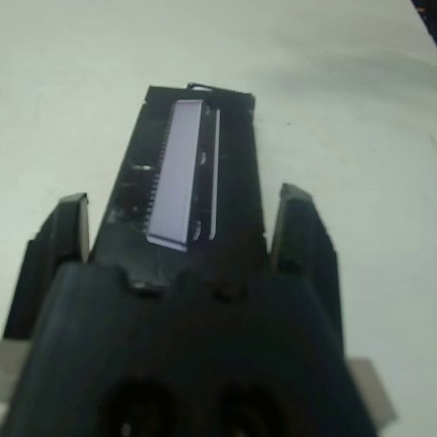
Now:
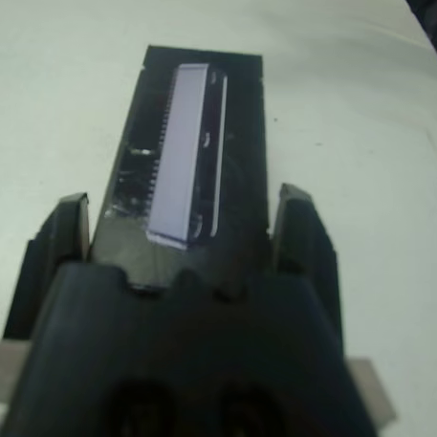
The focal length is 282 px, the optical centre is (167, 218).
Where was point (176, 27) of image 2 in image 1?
[208, 49]
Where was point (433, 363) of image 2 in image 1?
[420, 327]
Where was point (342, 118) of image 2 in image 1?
[352, 124]
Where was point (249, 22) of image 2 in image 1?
[273, 44]
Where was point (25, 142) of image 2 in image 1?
[85, 136]
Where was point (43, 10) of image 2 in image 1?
[100, 37]
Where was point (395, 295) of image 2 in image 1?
[387, 269]
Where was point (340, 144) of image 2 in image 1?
[348, 146]
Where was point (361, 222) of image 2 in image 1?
[362, 209]
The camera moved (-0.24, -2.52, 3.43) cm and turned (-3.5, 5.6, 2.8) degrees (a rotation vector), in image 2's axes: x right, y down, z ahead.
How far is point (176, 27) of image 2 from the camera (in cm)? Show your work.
Same point in image 1: (208, 49)
Lens distortion: small
Corrected for the turn = (208, 49) rotated by (3.5, -5.6, -2.8) degrees = (172, 25)
Parallax in x = 172 − 176 = -4 px, too small to triangulate
Depth by eye ≈ 23.2 cm
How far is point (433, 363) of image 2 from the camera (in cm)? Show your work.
Same point in image 1: (420, 327)
Lens distortion: too large to triangulate
Depth by eye ≈ 12.4 cm
